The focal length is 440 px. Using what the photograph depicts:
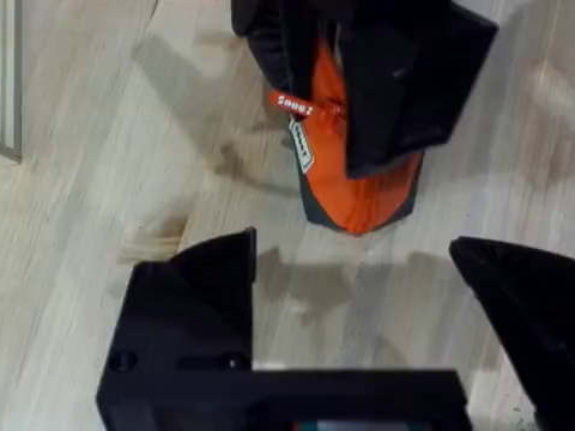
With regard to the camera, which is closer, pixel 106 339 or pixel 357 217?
pixel 357 217

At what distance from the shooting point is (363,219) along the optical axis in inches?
11.36

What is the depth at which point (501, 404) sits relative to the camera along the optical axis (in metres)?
0.299

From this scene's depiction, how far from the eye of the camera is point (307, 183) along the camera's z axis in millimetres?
306

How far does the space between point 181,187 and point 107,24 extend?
173mm

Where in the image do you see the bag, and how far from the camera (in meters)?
(362, 193), 0.273 meters

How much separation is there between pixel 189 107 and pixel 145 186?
7.6cm

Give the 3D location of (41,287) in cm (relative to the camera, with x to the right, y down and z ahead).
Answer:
(-20.0, 5.9, 34.0)

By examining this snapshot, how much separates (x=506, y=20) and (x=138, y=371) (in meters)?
0.373

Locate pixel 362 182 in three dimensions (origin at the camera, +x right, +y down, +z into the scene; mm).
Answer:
(45, -20, 266)

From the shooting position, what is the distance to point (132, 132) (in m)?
0.362

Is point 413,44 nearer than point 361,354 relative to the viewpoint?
Yes

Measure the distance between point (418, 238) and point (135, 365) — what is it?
0.824ft

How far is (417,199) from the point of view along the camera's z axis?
332mm

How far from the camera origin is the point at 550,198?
1.063 ft

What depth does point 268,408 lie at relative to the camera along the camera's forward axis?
0.329ft

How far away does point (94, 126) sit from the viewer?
36.6cm

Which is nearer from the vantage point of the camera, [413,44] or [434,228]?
[413,44]
